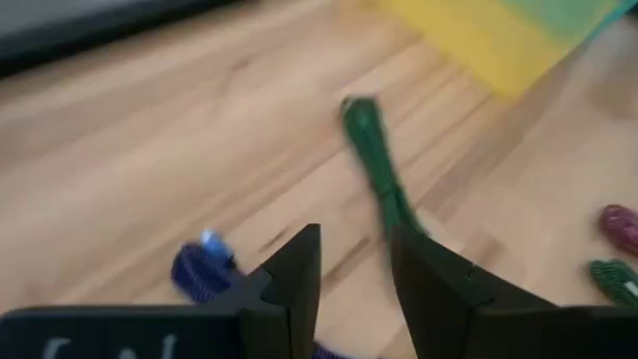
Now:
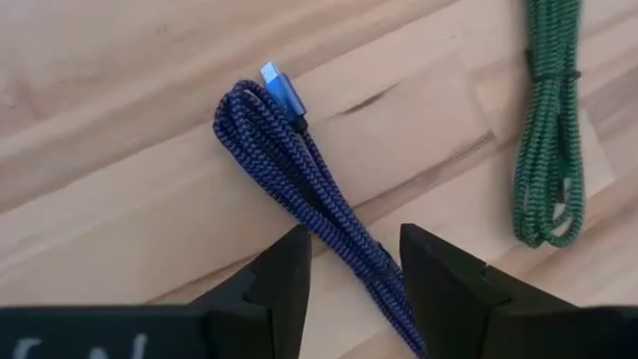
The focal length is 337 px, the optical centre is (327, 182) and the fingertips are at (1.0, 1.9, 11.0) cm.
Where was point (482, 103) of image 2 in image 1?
[354, 221]
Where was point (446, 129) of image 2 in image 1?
[335, 242]
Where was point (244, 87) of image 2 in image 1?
[189, 248]
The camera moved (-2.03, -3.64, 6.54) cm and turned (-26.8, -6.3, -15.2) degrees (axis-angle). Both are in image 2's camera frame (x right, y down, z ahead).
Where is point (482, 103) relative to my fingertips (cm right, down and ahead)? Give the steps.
Same point in image 1: (354, 221)
Lens distortion: small
With the camera's turn undone = (354, 221) rotated by (26.8, 6.3, 15.2) degrees = (405, 71)
Disparity in x = 405 - 482 = -77 px
Pixels from centre = 405 - 327 = 78 px
Depth = (focal length * move right - pixels from centre * move ahead) / disparity = (337 * (-2.03) - 78 * 6.54) / (-77) = (-684.11 - 510.12) / (-77) = -1194.23 / (-77) = 15.5 cm
Right of the camera = (x - centre x) * depth / focal length = (482 - 327) * 15.5 / 337 = 7.1 cm
Down from the camera = (y - centre y) * depth / focal length = (103 - 182) * 15.5 / 337 = -3.6 cm
Offset = (right, down, depth) - fingertips = (7.1, -3.6, 15.5) - (1.0, 1.9, 11.0) = (6.1, -5.5, 4.5) cm
Between the fingers? no
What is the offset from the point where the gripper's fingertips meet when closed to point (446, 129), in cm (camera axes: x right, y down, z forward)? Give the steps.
Same point in image 1: (335, 242)
Lens distortion: small
With the camera's turn undone = (335, 242) rotated by (26.8, 6.3, 15.2) degrees = (378, 88)
Disparity in x = 378 - 446 = -68 px
Pixels from centre = 378 - 327 = 51 px
Depth = (focal length * move right - pixels from centre * move ahead) / disparity = (337 * (-2.03) - 51 * 6.54) / (-68) = (-684.11 - 333.54) / (-68) = -1017.65 / (-68) = 15.0 cm
Right of the camera = (x - centre x) * depth / focal length = (446 - 327) * 15.0 / 337 = 5.3 cm
Down from the camera = (y - centre y) * depth / focal length = (129 - 182) * 15.0 / 337 = -2.4 cm
Offset = (right, down, depth) - fingertips = (5.3, -2.4, 15.0) - (1.0, 1.9, 11.0) = (4.3, -4.3, 4.0) cm
Between the fingers? no
